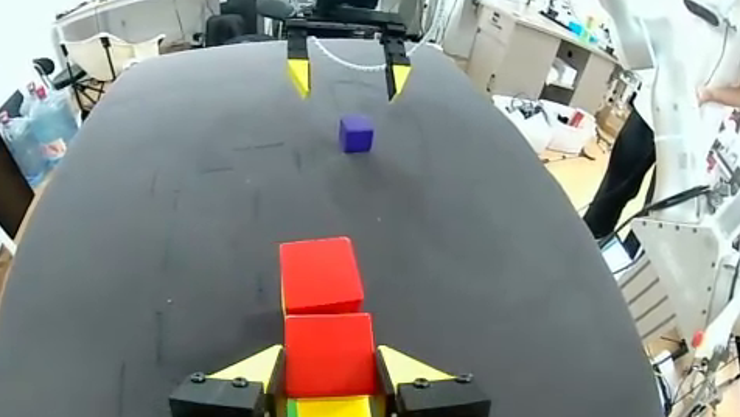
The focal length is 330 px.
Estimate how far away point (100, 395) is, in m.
0.18
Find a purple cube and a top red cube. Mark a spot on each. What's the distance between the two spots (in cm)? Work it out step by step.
Purple cube: at (353, 126), depth ~ 34.5 cm
Top red cube: at (319, 269), depth ~ 12.8 cm
Gap across the image ~ 12.9 cm
Depth gap = 34.5 - 12.8 = 21.7 cm
Total distance = sqrt(gap across the image**2 + depth gap**2) = sqrt(12.9**2 + 21.7**2) = 25.2 cm
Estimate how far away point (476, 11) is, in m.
1.61
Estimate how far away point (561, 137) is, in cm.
167.7
